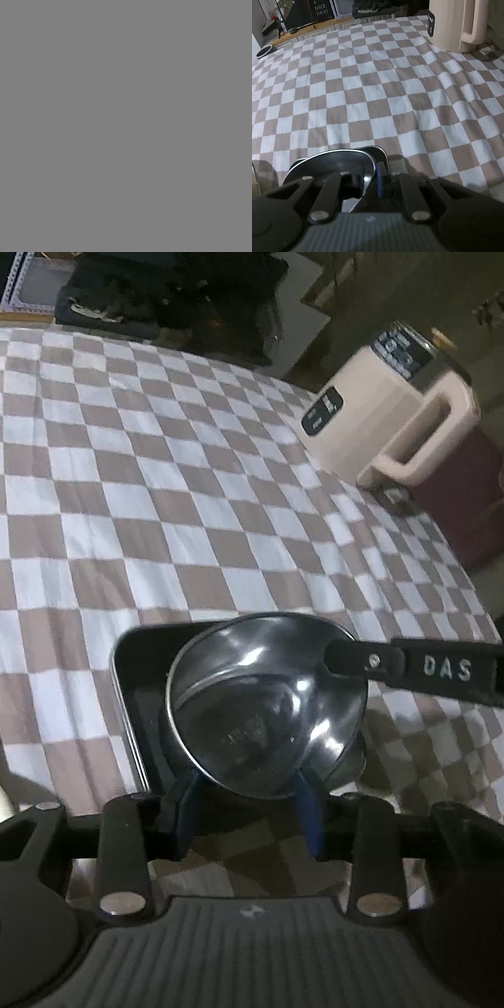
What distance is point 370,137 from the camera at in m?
0.270 m
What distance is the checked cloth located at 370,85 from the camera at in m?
0.328 m
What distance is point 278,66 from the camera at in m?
0.417 m
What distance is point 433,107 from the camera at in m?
0.286 m
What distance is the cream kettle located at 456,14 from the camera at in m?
0.247 m
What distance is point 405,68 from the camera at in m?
0.345 m
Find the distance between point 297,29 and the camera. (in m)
1.617 m
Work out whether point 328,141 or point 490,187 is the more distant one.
Point 328,141
